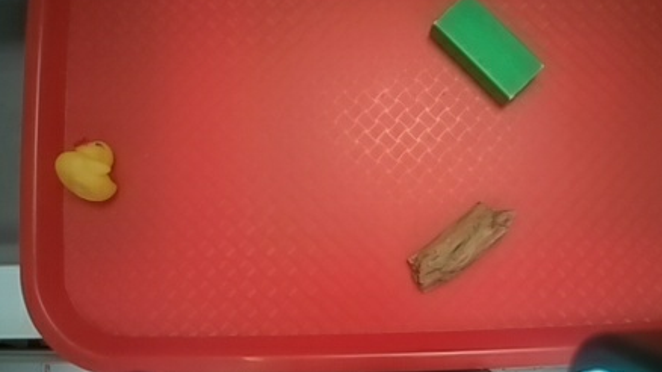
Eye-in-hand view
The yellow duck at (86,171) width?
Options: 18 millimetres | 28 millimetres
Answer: 28 millimetres
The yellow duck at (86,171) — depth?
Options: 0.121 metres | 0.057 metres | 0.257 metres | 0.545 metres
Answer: 0.257 metres
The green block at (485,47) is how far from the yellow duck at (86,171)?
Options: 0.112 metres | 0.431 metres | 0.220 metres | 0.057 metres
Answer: 0.220 metres
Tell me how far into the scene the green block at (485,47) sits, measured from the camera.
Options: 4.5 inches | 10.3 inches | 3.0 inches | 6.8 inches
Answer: 10.3 inches
